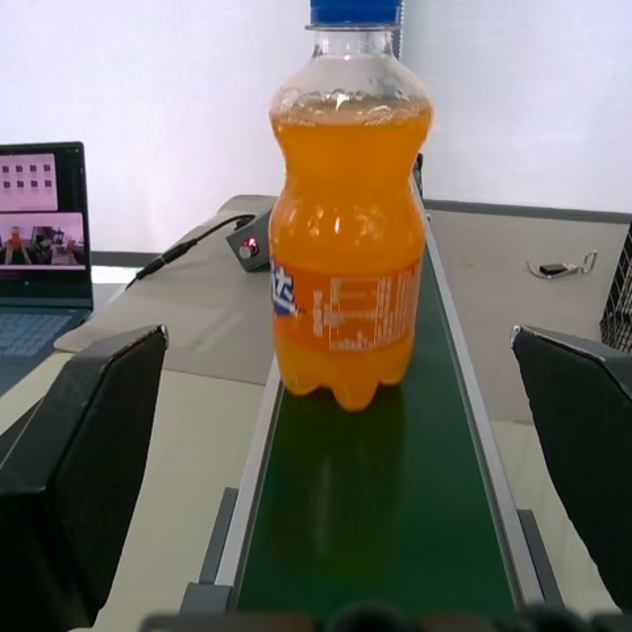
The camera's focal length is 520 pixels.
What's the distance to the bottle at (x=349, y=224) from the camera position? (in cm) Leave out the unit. 18.8
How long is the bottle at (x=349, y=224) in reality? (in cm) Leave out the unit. 14.0
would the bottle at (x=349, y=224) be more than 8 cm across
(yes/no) No
